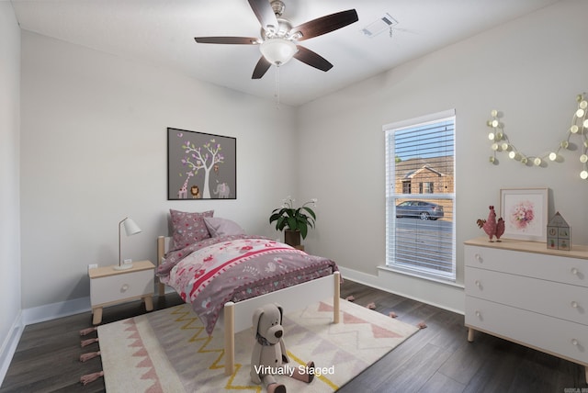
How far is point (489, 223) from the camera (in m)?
2.27
